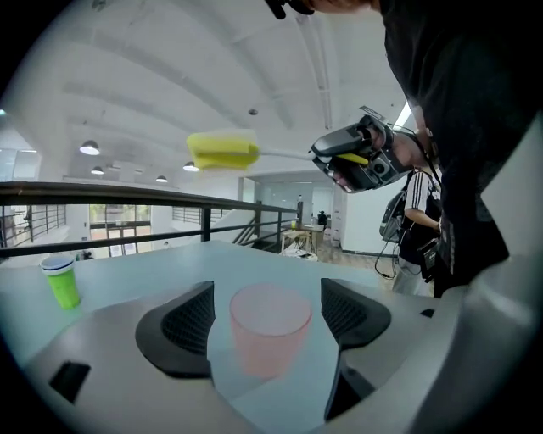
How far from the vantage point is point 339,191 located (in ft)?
13.522

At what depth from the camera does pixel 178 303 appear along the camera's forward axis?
0.045 meters

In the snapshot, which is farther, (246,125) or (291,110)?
(246,125)

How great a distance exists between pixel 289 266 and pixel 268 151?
39.7cm

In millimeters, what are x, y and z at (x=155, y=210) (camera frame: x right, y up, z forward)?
(-5468, 336, 4885)

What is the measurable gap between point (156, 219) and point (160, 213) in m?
0.388

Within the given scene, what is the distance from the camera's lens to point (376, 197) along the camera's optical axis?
9.081 feet

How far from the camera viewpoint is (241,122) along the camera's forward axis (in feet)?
10.885

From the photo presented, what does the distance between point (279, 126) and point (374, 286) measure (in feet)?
14.506

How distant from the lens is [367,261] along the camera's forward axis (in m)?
2.544

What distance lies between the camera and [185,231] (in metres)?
0.707

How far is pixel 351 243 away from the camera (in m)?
3.116

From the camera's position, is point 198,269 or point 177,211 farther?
point 177,211

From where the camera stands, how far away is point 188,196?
0.682m

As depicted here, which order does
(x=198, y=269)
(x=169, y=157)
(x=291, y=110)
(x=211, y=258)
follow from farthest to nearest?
(x=169, y=157) > (x=291, y=110) > (x=211, y=258) > (x=198, y=269)

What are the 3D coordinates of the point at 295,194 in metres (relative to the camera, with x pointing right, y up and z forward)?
(0.998, 0.934, 5.053)

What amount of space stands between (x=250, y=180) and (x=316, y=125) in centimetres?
321.7

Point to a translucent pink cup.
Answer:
(270,326)
